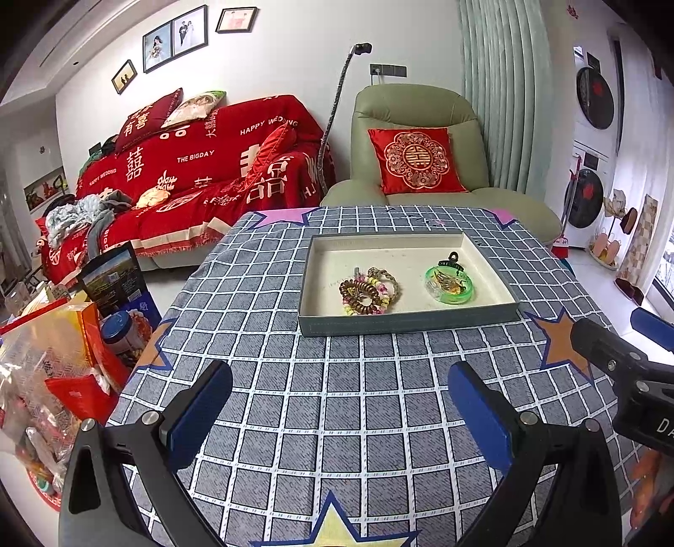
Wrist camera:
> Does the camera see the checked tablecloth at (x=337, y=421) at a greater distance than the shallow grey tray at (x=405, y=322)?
nope
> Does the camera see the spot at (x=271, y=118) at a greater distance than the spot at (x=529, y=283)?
yep
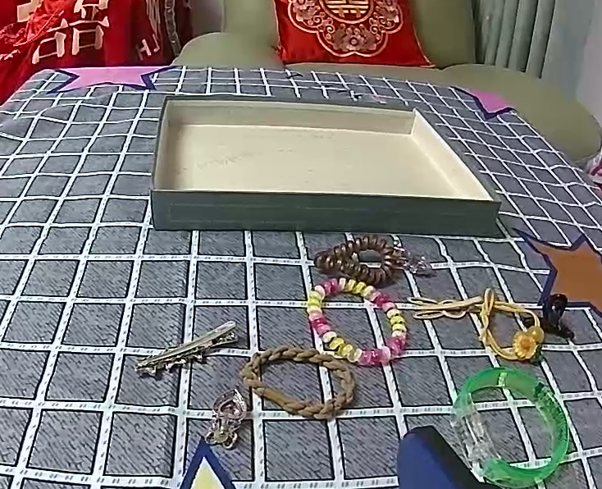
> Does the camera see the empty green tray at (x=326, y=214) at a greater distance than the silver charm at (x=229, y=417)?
yep
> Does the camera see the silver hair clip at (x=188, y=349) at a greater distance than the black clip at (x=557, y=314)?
nope
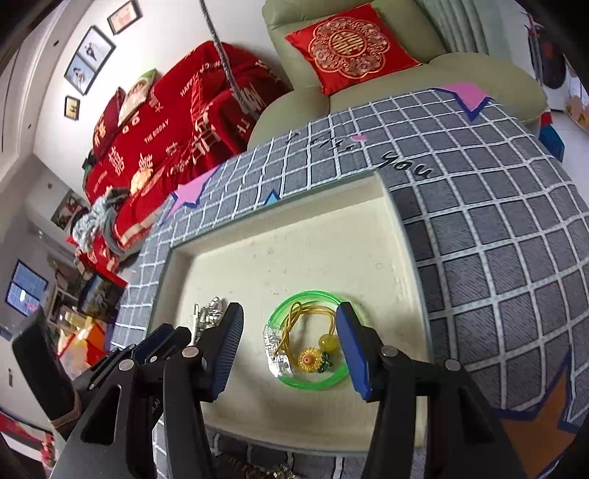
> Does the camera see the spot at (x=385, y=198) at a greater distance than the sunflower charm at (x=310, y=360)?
yep
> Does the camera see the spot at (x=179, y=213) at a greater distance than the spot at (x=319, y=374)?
yep
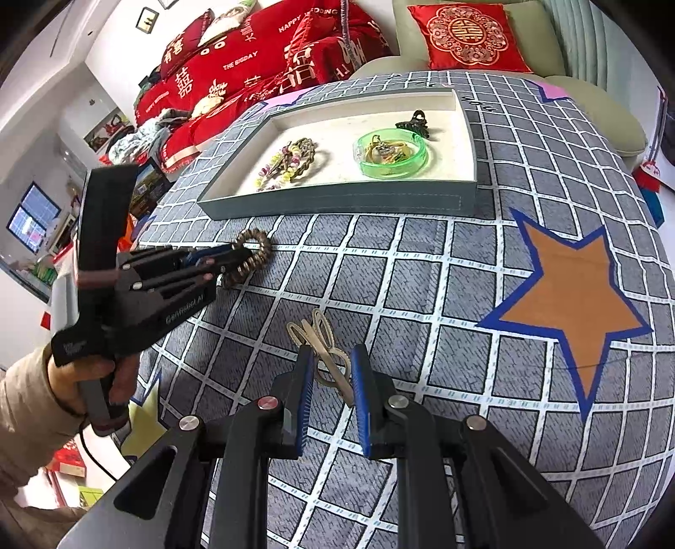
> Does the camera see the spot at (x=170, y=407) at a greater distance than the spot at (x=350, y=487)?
yep
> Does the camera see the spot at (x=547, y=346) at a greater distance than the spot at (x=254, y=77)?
nope
